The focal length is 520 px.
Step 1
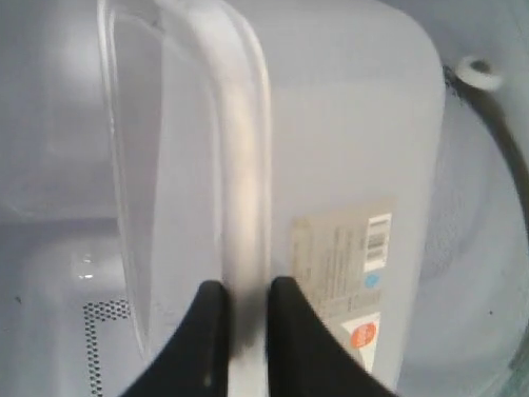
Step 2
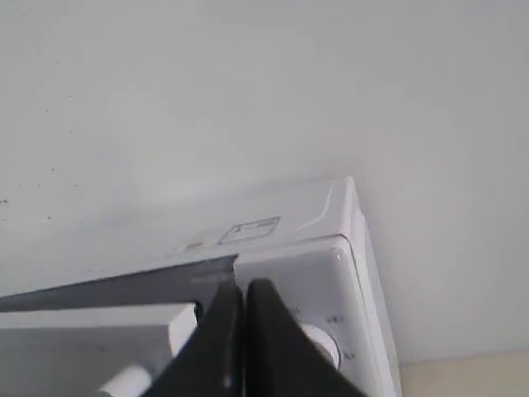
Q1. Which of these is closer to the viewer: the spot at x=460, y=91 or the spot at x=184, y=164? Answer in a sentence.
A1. Between the spot at x=460, y=91 and the spot at x=184, y=164, the one closer to the camera is the spot at x=460, y=91.

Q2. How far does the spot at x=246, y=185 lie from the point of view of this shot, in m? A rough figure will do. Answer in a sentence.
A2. From the lens, the spot at x=246, y=185 is about 0.66 m away.

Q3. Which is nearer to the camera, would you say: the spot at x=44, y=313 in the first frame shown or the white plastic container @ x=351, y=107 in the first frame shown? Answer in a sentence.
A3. Between the spot at x=44, y=313 in the first frame shown and the white plastic container @ x=351, y=107 in the first frame shown, the one more in the foreground is the white plastic container @ x=351, y=107 in the first frame shown.

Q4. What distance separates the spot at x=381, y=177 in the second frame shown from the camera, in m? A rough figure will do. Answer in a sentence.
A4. The distance from the camera to the spot at x=381, y=177 in the second frame shown is 0.62 m.

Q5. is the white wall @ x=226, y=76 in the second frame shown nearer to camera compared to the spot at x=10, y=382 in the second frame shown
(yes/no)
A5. no

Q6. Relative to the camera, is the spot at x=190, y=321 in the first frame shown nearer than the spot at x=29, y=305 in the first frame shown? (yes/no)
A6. yes

